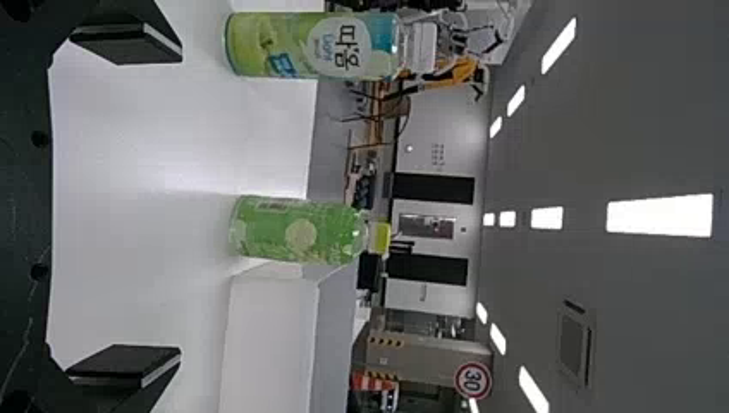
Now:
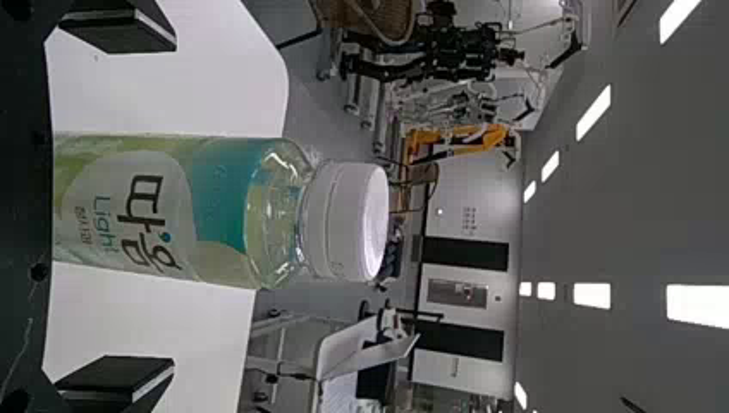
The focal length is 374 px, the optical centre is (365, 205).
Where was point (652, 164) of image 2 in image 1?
[606, 95]
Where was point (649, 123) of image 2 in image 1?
[606, 56]
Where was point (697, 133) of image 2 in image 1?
[645, 64]
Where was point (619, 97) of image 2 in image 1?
[582, 30]
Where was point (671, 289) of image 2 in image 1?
[611, 206]
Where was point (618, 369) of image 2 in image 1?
[564, 279]
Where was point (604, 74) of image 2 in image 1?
[570, 7]
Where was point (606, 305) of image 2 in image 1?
[558, 226]
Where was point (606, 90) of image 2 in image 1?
[571, 22]
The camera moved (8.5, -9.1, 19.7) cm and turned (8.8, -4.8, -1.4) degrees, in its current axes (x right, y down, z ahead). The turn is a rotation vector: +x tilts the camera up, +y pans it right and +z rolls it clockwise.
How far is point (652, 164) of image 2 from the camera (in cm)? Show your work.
In image 1: (606, 95)
Lens distortion: small
Without the rotation = (606, 95) rotated by (-8.8, 4.8, 1.4) degrees = (646, 157)
Parallax in y = 157 − 164 = -7 px, too small to triangulate
Depth by eye ≈ 347.8 cm
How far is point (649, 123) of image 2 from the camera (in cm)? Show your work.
In image 1: (606, 56)
Lens distortion: small
Without the rotation = (606, 56) rotated by (-8.8, 4.8, 1.4) degrees = (643, 119)
Parallax in x = 643 − 649 = -6 px, too small to triangulate
Depth by eye ≈ 362.9 cm
